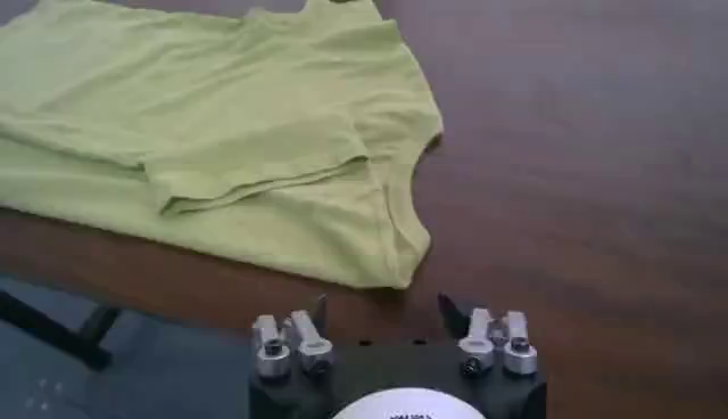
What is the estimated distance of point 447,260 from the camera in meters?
0.272

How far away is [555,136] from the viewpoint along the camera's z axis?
0.343 meters

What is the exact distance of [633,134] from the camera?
338mm

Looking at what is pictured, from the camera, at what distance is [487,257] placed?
27.3cm

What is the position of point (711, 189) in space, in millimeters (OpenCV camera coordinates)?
(276, -20, 293)

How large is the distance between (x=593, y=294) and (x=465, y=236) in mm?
94

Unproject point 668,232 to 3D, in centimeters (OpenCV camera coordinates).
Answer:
(22.6, 1.3, 27.4)

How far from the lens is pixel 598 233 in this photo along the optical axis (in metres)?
0.279

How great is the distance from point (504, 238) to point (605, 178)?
0.364ft

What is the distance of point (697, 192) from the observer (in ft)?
0.960

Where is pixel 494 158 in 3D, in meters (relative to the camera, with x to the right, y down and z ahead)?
(0.114, -0.050, 0.330)

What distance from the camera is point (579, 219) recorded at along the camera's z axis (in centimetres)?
28.7

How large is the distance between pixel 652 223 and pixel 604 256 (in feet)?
0.172

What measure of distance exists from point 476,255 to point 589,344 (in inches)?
3.54

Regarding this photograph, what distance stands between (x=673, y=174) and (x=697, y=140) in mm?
55

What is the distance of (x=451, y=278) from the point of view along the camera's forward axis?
0.264 metres

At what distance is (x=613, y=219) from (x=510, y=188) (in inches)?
3.14

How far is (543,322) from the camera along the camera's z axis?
0.244 metres
